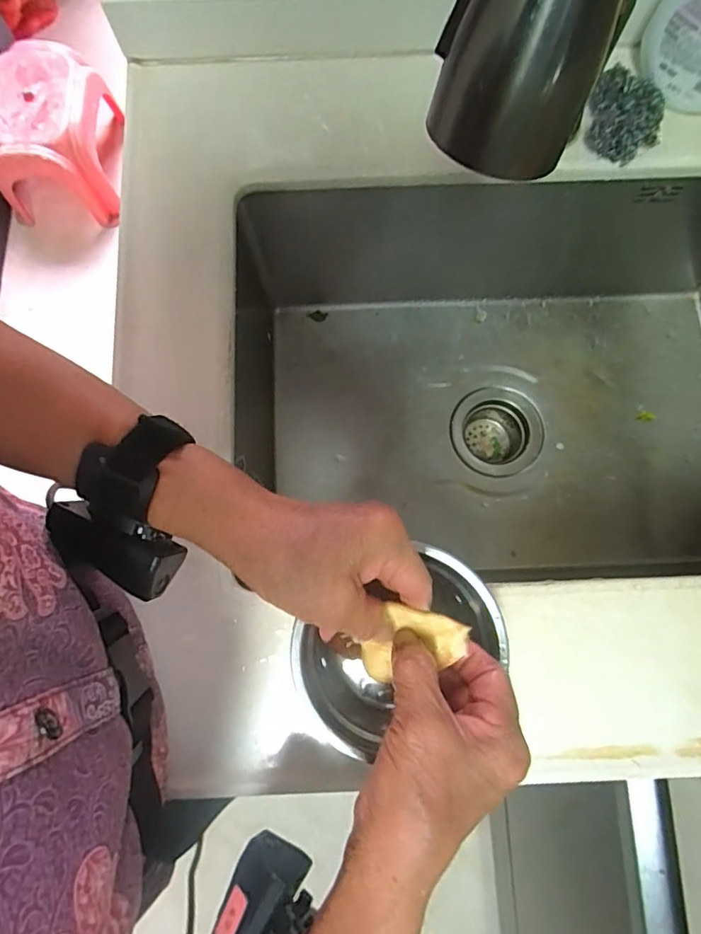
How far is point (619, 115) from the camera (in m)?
0.407
